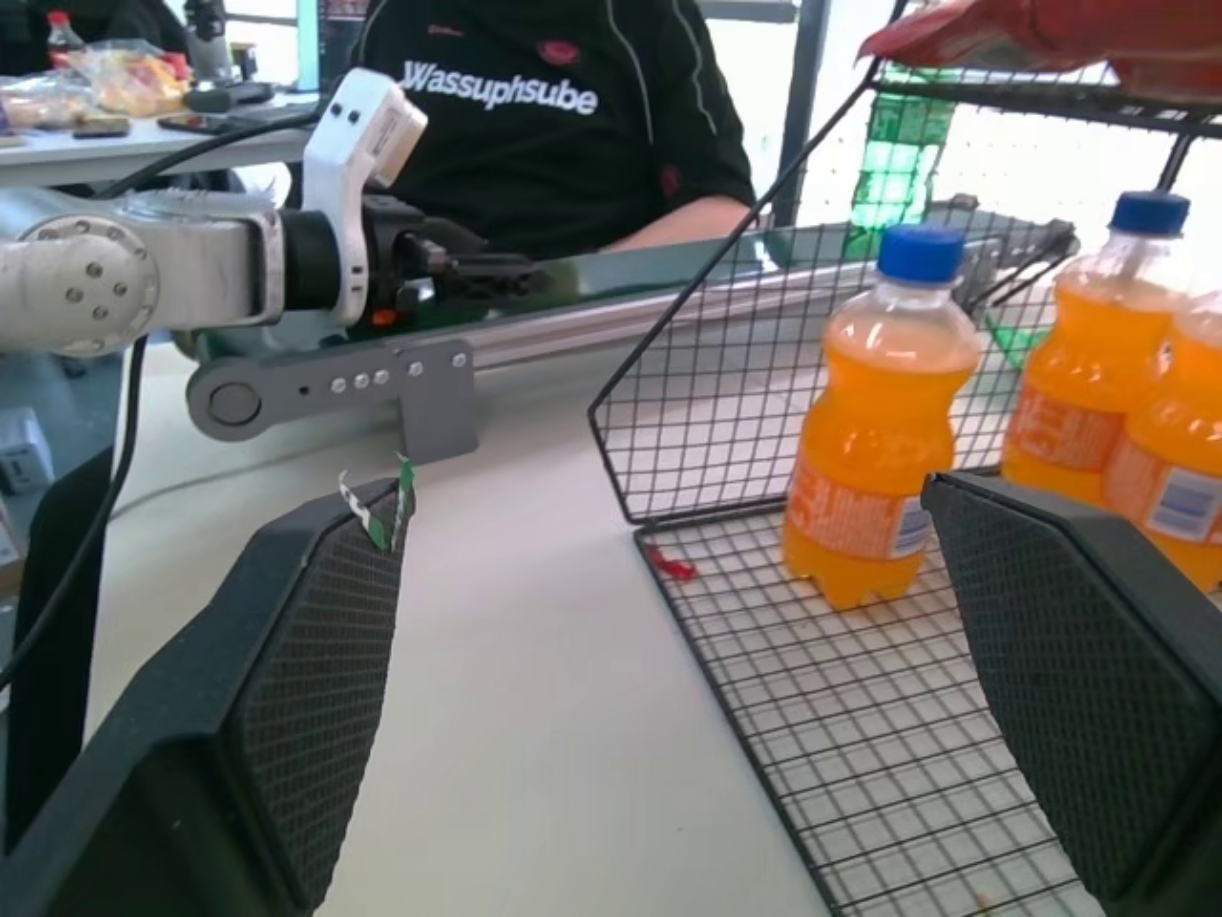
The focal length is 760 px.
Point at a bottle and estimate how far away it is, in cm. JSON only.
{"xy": [902, 348], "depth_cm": 28.6}
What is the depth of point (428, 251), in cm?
39.2
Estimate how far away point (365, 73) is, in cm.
37.3
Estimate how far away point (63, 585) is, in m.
0.366
